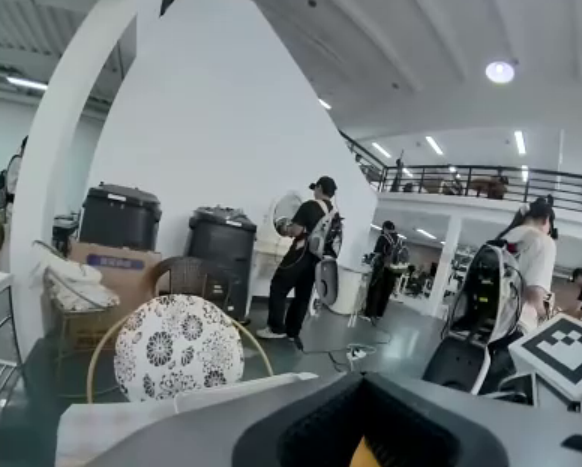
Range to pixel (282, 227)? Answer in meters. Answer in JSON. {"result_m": 2.759}
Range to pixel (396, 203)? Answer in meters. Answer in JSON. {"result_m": 5.354}
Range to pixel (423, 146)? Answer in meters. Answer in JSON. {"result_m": 5.619}
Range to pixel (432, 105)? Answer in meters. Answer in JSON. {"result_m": 4.619}
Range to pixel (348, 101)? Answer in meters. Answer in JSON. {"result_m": 6.002}
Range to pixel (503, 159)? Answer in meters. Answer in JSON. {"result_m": 4.313}
